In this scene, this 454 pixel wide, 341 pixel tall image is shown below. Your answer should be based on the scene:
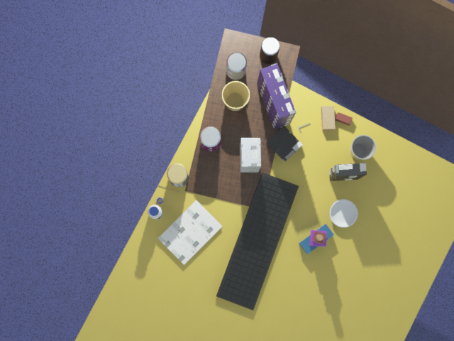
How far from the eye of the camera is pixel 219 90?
284.6 cm

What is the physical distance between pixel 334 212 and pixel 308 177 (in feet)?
0.468

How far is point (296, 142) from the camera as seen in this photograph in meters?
2.802

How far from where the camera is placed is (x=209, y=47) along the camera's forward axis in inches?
148.76

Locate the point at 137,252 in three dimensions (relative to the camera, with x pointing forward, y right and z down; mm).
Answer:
(2787, -295, 269)

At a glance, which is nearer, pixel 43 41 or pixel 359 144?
pixel 359 144

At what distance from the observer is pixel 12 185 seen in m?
3.701

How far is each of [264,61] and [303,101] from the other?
7.42 inches

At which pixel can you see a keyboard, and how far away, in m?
(257,241), 2.779 m

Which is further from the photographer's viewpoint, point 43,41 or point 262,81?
point 43,41

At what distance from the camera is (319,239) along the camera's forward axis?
2.650 m

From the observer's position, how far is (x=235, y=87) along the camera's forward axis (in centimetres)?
278.1

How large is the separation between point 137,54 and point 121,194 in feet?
2.056

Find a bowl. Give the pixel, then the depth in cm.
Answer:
[343, 213], 280.5 cm

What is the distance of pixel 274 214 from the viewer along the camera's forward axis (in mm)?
2786

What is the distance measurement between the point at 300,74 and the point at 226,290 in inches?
52.73

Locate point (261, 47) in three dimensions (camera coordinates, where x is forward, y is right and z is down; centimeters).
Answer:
(274.8, 11.2, -39.7)

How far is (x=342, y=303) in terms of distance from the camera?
277.7 cm
